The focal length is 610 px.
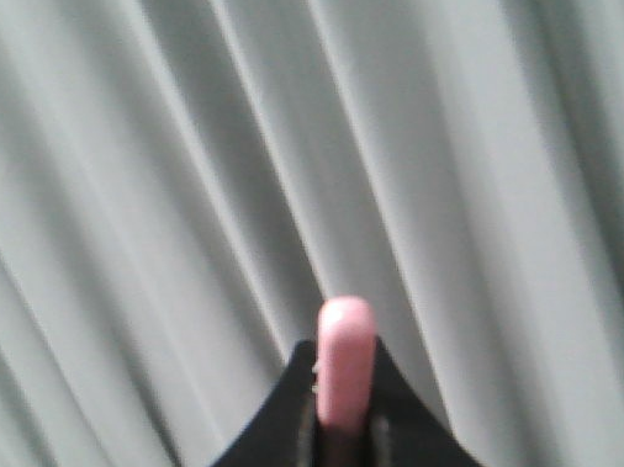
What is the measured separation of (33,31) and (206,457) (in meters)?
0.51

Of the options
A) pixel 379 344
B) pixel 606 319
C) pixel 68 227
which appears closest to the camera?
pixel 379 344

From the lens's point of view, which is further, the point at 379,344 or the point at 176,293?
the point at 176,293

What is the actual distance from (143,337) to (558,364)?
45.6cm

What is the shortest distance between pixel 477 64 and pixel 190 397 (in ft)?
1.65

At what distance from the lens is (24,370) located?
79.1 cm

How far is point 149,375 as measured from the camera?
2.460ft

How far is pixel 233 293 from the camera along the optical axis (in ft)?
2.12

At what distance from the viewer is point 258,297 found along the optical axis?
61.5cm

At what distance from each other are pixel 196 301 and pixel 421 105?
31.3cm

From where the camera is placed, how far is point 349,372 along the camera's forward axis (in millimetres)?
82

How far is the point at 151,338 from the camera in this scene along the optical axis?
0.72 meters

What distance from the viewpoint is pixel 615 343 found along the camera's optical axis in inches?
19.52

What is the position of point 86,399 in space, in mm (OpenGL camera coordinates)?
(-276, -204, -768)

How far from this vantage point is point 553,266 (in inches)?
19.65

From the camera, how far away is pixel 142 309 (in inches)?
27.70

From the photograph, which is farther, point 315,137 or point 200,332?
point 200,332

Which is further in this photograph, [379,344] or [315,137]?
[315,137]

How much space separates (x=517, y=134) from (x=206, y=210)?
0.31 m

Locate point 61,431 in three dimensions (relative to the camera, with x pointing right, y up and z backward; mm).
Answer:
(-328, -260, -824)

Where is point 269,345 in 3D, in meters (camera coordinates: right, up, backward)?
(-0.045, -0.120, -0.659)

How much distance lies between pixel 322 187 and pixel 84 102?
0.24 m

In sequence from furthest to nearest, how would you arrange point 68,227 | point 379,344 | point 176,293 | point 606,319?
1. point 68,227
2. point 176,293
3. point 606,319
4. point 379,344
